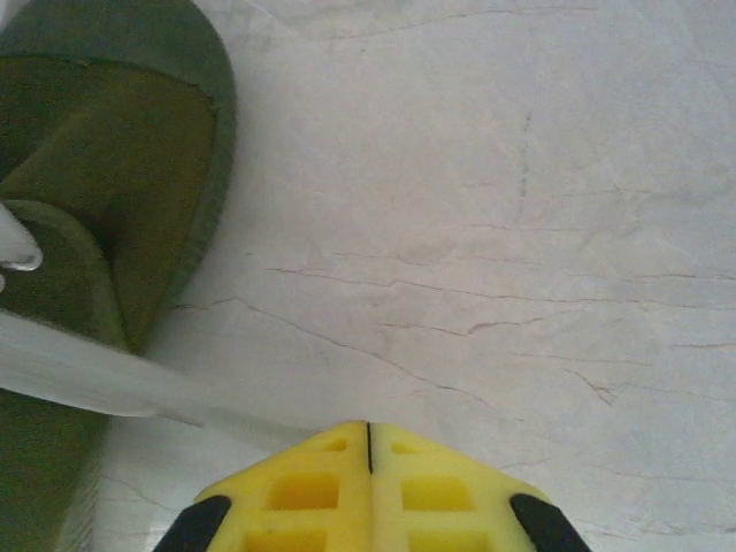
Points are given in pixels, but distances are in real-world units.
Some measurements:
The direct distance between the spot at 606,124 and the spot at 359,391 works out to 14.2 cm.
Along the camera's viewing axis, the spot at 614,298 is 17.0 cm out.
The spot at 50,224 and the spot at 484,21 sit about 18.4 cm from each other.
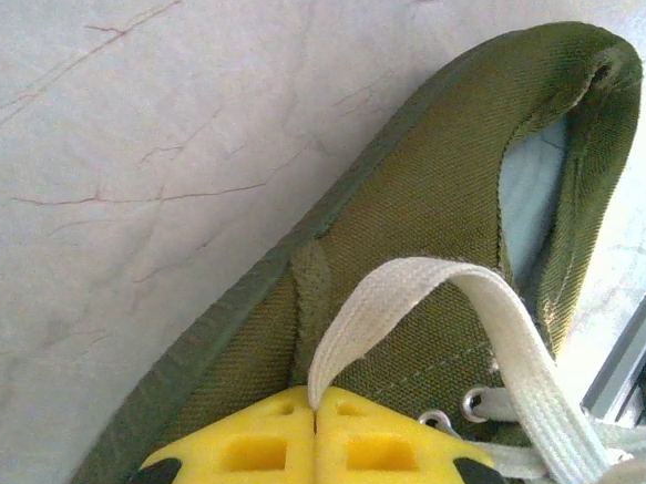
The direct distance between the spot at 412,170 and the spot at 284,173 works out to 3.8 cm.
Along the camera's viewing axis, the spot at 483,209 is 11.3 cm out.
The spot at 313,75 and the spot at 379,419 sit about 10.2 cm from each other.
